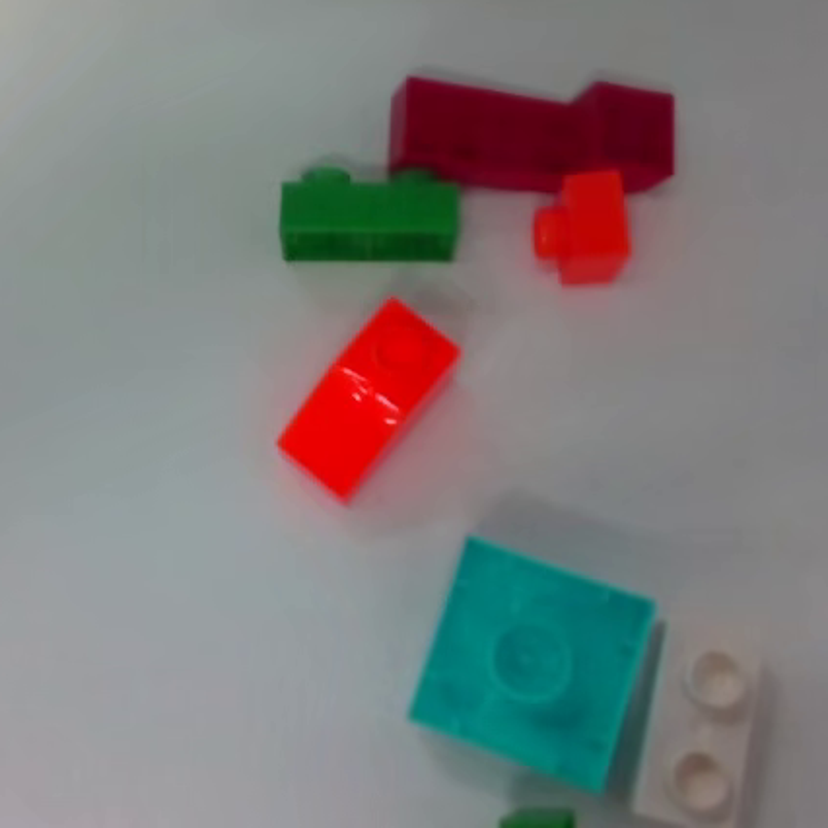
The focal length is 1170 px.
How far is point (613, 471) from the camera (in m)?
0.20
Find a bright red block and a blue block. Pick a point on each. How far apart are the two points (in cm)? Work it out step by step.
Bright red block: at (362, 401), depth ≈ 19.8 cm
Blue block: at (539, 644), depth ≈ 18.6 cm
Gap in the image plane ≈ 4.6 cm
Depth gap = 19.8 − 18.6 = 1.2 cm
Straight-line distance = √(gap in the image plane² + depth gap²) = √(4.6² + 1.2²) = 4.8 cm
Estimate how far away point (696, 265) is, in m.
0.21
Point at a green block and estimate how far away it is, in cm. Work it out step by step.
Pixel: (333, 216)
Opposite edges: (280, 213), (457, 213)
Apparent span = 457 − 280 = 177 px
Actual span ≈ 3.1 cm
Depth = focal length × actual span ÷ apparent span = 1170 × 3.1 ÷ 177 = 20.5 cm
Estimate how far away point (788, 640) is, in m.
0.19
